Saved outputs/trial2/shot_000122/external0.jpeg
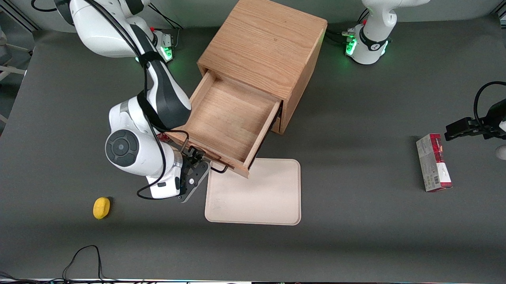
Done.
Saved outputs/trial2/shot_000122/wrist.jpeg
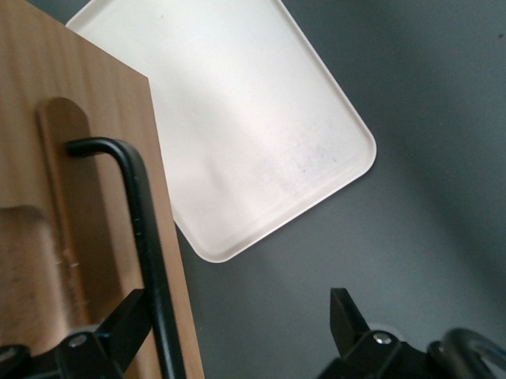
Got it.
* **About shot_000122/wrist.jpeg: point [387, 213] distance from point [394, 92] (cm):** 14.8
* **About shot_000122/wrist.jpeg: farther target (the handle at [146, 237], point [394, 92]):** point [394, 92]
